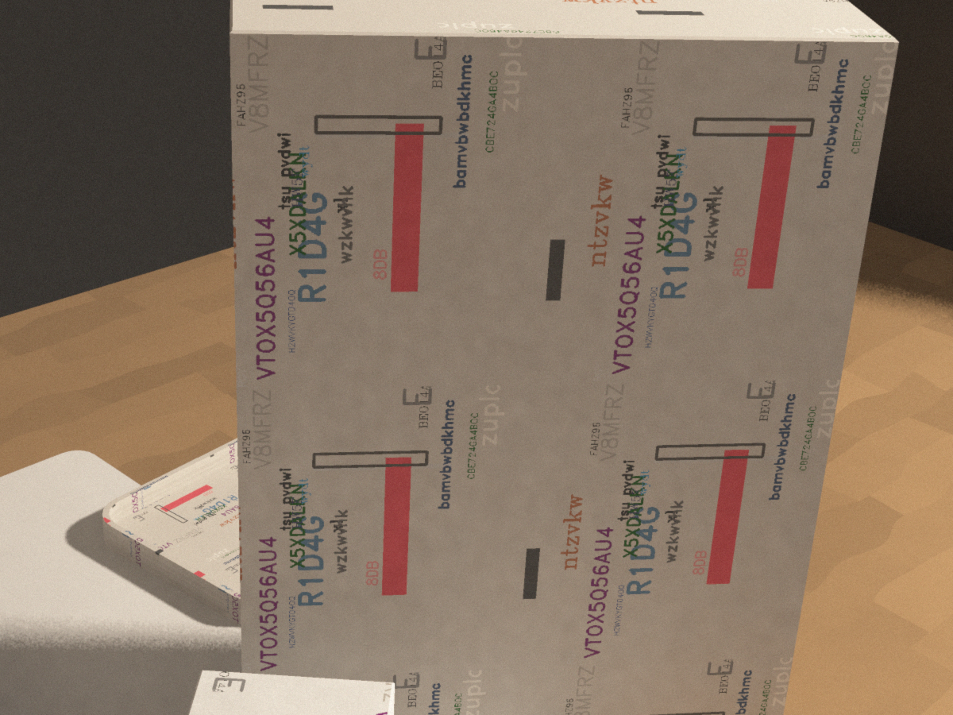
[request] Checking: how far is pixel (150, 284) from pixel (406, 689), in meters?
[reply] Approximately 0.44 meters.
[request] Distance of pixel (406, 689) from the lens, in meters?
[reply] Its depth is about 0.58 meters.
[request] Depth comparison between pixel (850, 342) and pixel (121, 548): which is farther?
[reply] Probably pixel (850, 342).
[request] Please estimate how far pixel (727, 31) lies from pixel (356, 319). Answer in meters.
[reply] 0.14 meters
[request] What's the z-distance of pixel (727, 31) from the camera, in meters?
[reply] Pixel (727, 31) sits about 0.49 meters away.
